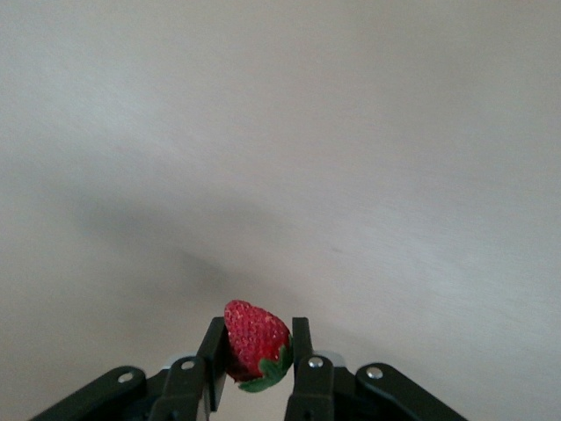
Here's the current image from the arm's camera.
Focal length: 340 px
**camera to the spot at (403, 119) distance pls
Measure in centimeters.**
The depth is 24.3 centimeters.

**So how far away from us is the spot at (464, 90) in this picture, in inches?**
Looks like 9.5 inches.

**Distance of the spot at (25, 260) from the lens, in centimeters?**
Close to 25.0 centimeters.

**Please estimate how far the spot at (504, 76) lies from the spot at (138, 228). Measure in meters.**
About 0.287 meters apart.

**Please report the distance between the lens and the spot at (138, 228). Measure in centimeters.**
Depth: 24.8 centimeters.

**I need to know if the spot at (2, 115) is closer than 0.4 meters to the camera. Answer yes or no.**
yes

